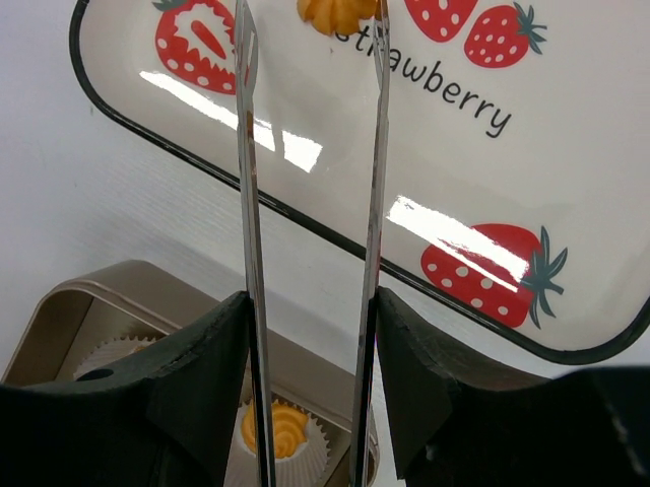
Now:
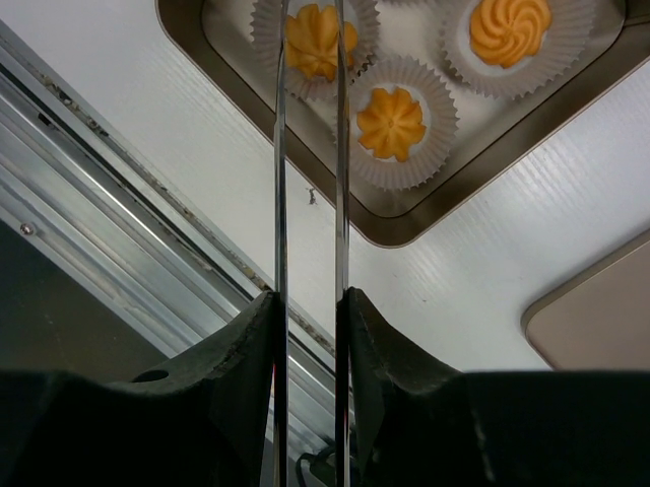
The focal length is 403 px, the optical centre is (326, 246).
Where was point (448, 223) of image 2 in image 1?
out of view
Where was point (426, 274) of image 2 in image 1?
out of view
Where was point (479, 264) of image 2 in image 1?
out of view
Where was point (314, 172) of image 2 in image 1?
out of view
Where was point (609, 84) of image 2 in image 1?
out of view
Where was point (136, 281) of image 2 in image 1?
out of view
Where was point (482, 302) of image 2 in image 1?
out of view
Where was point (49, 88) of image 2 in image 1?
out of view
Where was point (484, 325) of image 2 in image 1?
out of view
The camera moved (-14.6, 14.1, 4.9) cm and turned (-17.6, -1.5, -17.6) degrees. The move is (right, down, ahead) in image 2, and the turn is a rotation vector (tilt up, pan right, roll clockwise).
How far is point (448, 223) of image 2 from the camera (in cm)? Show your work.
Match in image 1: out of view, so can't triangulate
Depth by eye ≈ 27.5 cm
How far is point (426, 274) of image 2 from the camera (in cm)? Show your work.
Match in image 1: out of view, so can't triangulate
Depth by eye ≈ 29.3 cm
